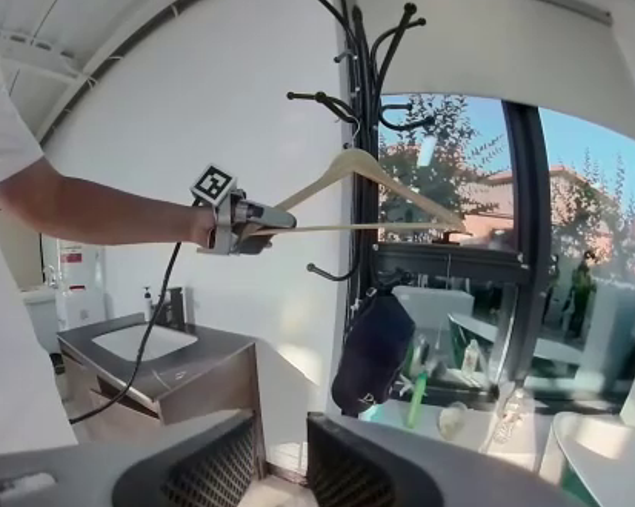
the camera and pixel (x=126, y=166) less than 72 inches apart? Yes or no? yes
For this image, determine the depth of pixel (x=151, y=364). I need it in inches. Somewhere near 19.9 inches.
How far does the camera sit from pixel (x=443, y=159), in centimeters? 99.7 centimeters, roughly.
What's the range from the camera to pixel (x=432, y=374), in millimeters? Roughly 1165 millimeters.
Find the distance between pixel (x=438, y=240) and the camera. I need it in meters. Close to 0.959 meters.
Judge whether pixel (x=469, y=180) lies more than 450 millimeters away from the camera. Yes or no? yes
